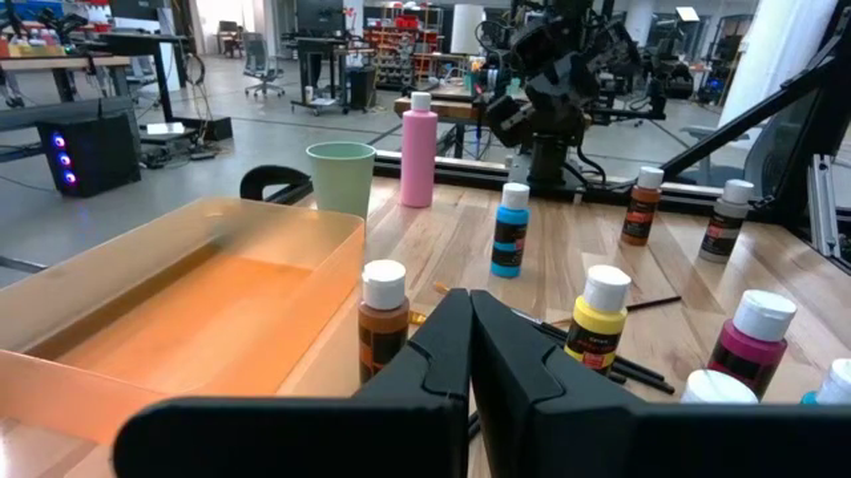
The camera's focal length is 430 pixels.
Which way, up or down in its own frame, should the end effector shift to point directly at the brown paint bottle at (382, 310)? Down.
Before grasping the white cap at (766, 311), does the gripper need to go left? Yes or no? No.
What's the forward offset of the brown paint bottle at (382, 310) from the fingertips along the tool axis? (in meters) ~0.140 m.
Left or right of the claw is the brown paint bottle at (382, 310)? Left.
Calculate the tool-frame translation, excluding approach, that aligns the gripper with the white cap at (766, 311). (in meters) Right by 0.189 m; down by 0.068 m.
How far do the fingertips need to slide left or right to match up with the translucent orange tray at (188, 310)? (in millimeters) Left by 213 mm.
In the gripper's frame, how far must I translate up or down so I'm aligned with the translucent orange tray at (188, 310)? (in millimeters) Down by 121 mm.
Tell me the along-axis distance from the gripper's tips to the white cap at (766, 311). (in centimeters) ~12.6 cm.
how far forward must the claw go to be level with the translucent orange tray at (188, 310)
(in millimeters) ~221 mm.
